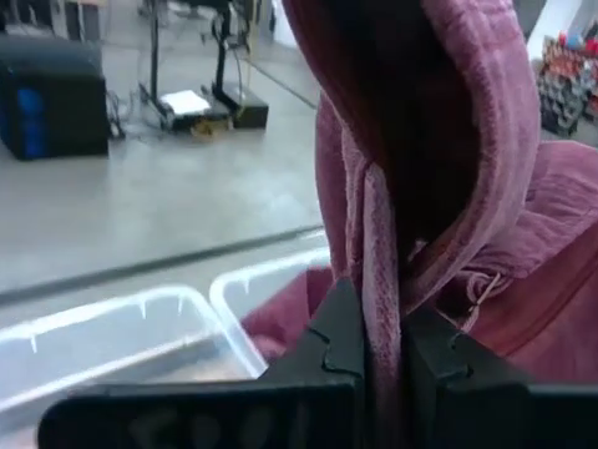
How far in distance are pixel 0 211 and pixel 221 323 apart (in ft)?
6.673

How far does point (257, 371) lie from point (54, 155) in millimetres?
2479

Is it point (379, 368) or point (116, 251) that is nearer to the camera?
point (379, 368)

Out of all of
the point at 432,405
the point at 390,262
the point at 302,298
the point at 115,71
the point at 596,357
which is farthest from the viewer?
the point at 115,71

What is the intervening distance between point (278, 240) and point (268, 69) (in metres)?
3.277

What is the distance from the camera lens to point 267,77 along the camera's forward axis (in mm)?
4554

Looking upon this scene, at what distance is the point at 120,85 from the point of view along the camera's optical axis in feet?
10.655

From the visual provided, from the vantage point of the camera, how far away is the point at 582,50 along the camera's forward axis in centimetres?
390.8

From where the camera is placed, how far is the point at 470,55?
0.254 feet

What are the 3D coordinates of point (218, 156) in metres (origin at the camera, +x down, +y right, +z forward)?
(-0.464, -0.541, 2.835)

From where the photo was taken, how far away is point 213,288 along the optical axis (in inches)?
16.72

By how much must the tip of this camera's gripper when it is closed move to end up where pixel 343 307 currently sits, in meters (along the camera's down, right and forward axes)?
(-0.002, -0.012, -0.022)

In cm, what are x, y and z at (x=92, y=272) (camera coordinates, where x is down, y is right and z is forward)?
(20.0, -85.1, 176.2)

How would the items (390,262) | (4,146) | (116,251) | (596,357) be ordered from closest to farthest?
(390,262) → (596,357) → (116,251) → (4,146)

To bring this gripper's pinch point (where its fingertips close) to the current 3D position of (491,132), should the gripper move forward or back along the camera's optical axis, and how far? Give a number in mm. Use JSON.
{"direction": "back", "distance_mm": 28}

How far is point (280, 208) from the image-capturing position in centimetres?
245.3

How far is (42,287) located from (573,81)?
4965mm

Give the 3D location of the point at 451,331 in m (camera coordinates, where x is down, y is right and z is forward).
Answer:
(0.020, 0.029, 0.073)

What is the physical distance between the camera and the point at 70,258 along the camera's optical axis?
180.2 cm

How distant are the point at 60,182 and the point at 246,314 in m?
2.158

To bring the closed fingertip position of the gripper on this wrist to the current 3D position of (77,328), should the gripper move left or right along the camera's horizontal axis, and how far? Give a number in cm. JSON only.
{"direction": "left", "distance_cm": 21.2}

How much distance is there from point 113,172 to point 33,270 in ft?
2.774

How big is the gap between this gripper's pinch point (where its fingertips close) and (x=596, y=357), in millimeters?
110

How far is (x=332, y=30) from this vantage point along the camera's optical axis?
9.6cm

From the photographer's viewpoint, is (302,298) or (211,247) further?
(211,247)

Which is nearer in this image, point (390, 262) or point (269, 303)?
point (390, 262)

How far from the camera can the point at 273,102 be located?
3.938 m
